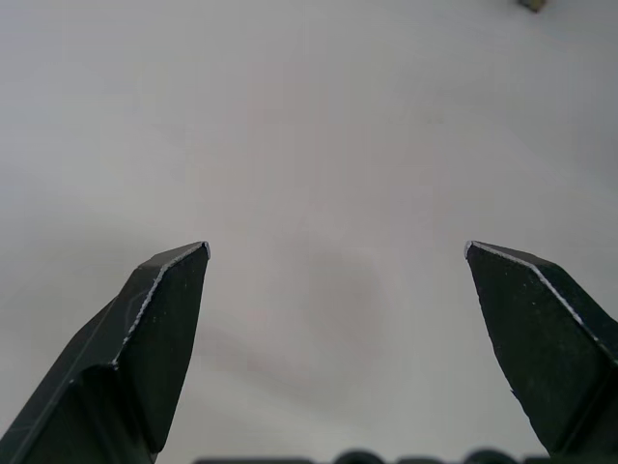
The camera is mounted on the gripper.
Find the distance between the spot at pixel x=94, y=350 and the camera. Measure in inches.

2.3 inches

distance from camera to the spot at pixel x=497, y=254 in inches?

3.3 inches

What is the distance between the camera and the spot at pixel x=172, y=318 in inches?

2.9 inches

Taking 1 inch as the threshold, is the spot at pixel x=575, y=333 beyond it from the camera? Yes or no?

yes

